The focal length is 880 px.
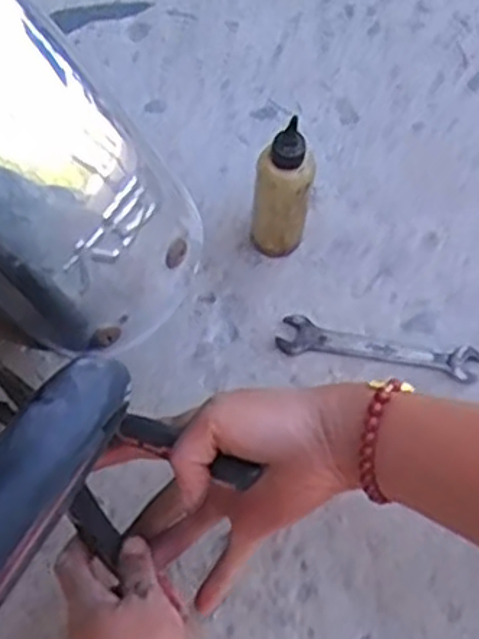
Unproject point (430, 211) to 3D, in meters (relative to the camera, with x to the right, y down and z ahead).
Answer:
(0.145, -0.082, 0.671)

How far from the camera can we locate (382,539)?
0.593 metres

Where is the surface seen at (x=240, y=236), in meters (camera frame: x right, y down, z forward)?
(0.001, -0.062, 0.655)

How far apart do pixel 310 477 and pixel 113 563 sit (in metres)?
0.143

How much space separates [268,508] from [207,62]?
394mm

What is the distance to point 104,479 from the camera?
1.962 ft

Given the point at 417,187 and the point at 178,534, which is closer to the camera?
the point at 178,534

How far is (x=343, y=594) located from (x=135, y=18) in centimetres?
48.4

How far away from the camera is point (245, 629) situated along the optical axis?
0.572 metres

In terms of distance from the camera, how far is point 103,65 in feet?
2.332

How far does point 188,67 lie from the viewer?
0.721 m

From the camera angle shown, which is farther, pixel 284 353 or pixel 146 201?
pixel 284 353

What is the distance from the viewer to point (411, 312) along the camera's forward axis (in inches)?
25.17

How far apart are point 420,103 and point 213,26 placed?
0.184m

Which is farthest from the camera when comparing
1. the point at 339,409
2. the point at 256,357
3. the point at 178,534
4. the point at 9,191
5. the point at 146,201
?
the point at 256,357

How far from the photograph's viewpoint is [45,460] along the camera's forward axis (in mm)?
312

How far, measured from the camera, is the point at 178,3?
73.9 cm

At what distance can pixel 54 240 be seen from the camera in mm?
359

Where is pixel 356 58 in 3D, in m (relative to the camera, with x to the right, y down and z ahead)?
(0.097, -0.217, 0.732)

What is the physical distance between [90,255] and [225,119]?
0.364 metres

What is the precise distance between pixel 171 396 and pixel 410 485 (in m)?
0.231

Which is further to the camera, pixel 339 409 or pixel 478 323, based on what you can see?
pixel 478 323

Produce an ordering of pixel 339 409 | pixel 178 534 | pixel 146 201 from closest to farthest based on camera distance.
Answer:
pixel 146 201 < pixel 339 409 < pixel 178 534
